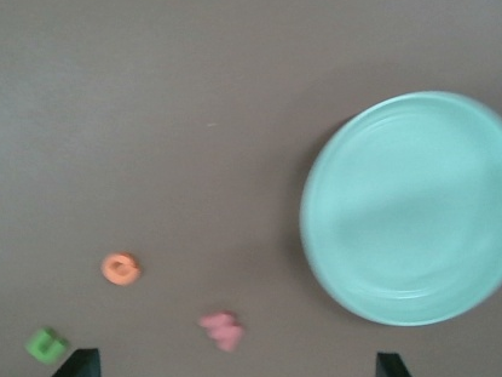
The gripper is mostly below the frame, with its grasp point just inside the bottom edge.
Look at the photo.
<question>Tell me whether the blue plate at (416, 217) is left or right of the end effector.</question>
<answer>right</answer>
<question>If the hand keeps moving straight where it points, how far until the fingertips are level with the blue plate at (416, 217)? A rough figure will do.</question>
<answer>25 cm</answer>
